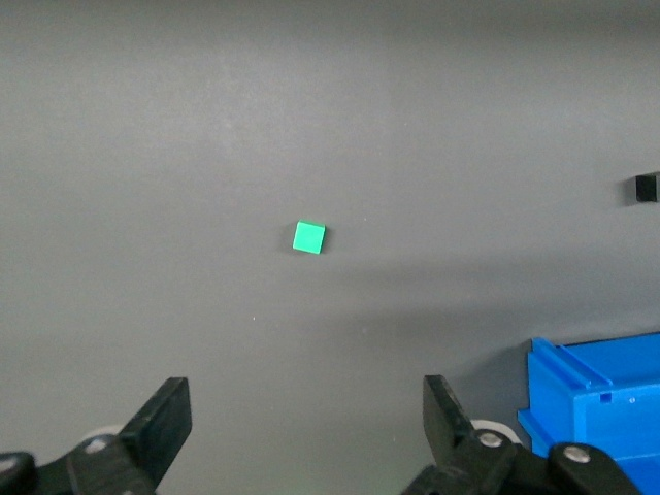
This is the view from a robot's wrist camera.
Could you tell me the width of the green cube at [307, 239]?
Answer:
1.5 in
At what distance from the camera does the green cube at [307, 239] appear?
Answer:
20.9 in
